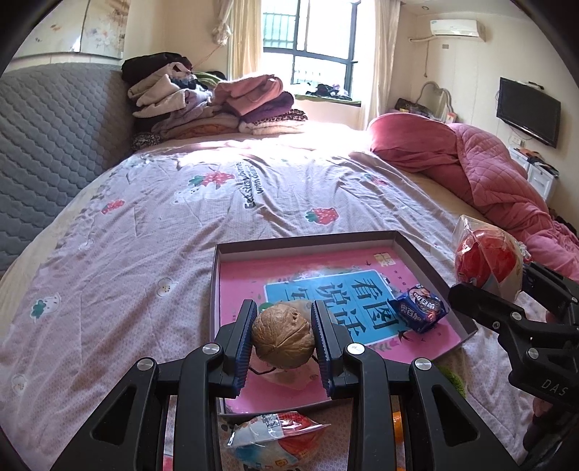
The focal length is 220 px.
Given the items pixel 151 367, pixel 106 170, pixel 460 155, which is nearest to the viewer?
pixel 151 367

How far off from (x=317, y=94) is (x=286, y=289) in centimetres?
303.1

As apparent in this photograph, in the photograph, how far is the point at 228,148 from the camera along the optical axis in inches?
29.01

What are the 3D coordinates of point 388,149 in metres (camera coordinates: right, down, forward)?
(0.407, -0.394, 0.756)

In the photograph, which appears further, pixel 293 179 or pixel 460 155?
pixel 460 155

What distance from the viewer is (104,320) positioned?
0.205 m

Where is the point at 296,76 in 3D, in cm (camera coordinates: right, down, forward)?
(15.0, -257.2, 261.1)

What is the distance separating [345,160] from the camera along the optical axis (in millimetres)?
687

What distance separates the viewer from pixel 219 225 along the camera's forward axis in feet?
1.258

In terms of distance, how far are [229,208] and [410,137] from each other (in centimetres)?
74.4

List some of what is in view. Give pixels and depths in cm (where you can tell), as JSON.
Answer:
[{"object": "pink quilt", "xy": [487, 170]}, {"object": "blue snack packet", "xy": [419, 307], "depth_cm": 22.6}, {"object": "brown walnut", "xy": [282, 336], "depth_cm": 8.8}, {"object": "pale tied bag", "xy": [289, 378], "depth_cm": 17.2}, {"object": "shallow pink-lined box", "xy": [326, 241], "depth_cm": 34.2}]

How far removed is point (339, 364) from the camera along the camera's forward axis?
7.4cm

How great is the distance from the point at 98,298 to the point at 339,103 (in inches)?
121.49

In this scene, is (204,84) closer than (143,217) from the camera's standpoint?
No

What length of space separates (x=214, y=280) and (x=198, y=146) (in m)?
0.666

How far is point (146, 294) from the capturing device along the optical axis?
0.249 metres

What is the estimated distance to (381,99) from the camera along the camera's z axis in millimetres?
2241

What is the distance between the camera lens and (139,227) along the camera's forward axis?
36.2 centimetres
